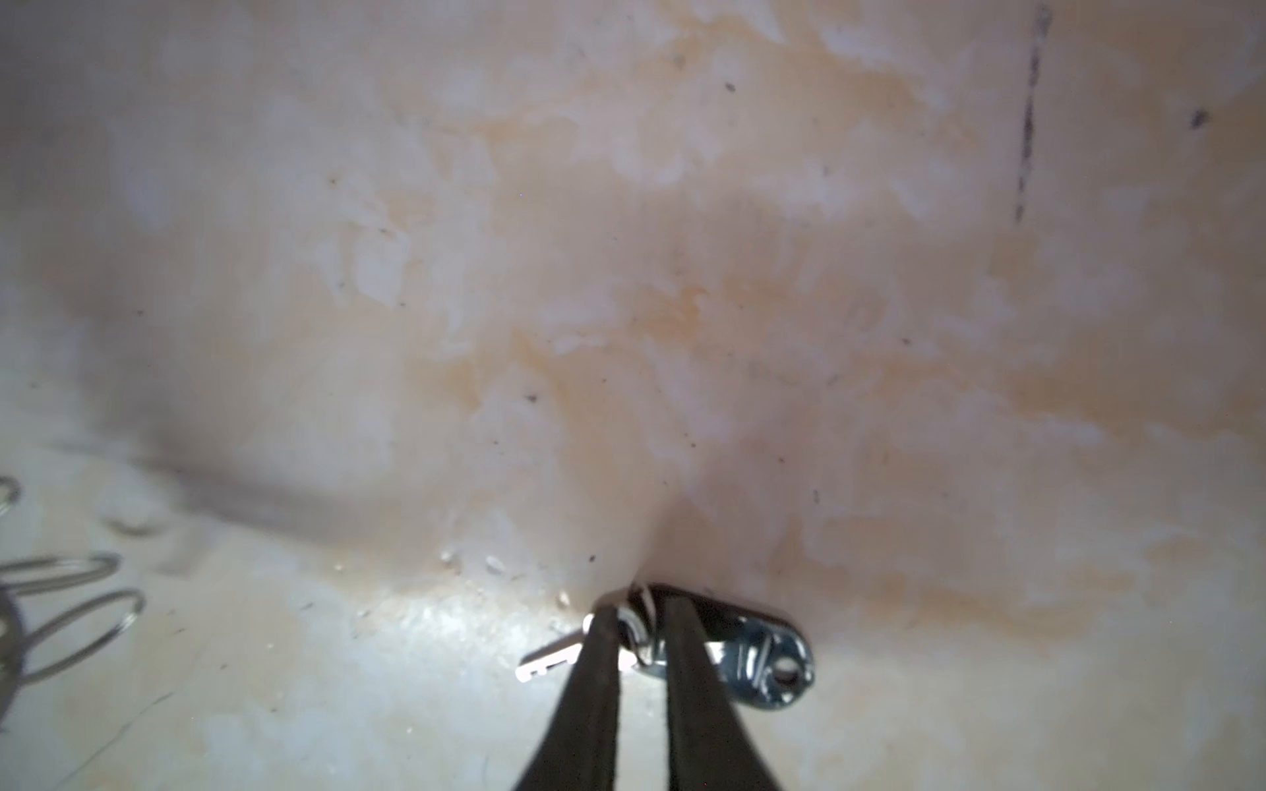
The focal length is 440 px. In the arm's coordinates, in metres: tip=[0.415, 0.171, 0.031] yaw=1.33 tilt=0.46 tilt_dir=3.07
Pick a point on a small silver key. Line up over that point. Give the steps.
Small silver key: pixel (548, 660)
Where the gripper would land: (640, 604)
Offset right in the image ≈ -0.024 m
Offset up in the image ≈ -0.016 m
Image right, in the arm's axes = (cos(yaw), sin(yaw)) = (cos(1.33), sin(1.33)) = (0.238, 0.971)
Image up, in the arm's axes = (-sin(yaw), cos(yaw)) = (-0.971, 0.238)
Move = offset right * image right + offset up * image up = -0.024 * (0.238, 0.971) + (-0.016) * (-0.971, 0.238) = (0.010, -0.027) m
Target = tip + move = (0.415, 0.171) + (0.010, -0.027) = (0.425, 0.144) m
Distance to move = sqrt(0.010^2 + (-0.027)^2) = 0.029 m
Lined up already (within 0.02 m)? 0.029 >= 0.02, so no
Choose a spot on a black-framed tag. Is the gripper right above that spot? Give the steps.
Black-framed tag: pixel (766, 664)
Where the gripper would land: (640, 604)
Offset right in the image ≈ 0.031 m
Offset up in the image ≈ -0.014 m
Image right, in the arm's axes = (cos(yaw), sin(yaw)) = (cos(1.33), sin(1.33)) = (0.238, 0.971)
Image up, in the arm's axes = (-sin(yaw), cos(yaw)) = (-0.971, 0.238)
Move = offset right * image right + offset up * image up = 0.031 * (0.238, 0.971) + (-0.014) * (-0.971, 0.238) = (0.021, 0.027) m
Target = tip + move = (0.415, 0.171) + (0.021, 0.027) = (0.436, 0.198) m
Distance to move = sqrt(0.021^2 + 0.027^2) = 0.034 m
Lined up (within 0.02 m)? 0.034 >= 0.02, so no
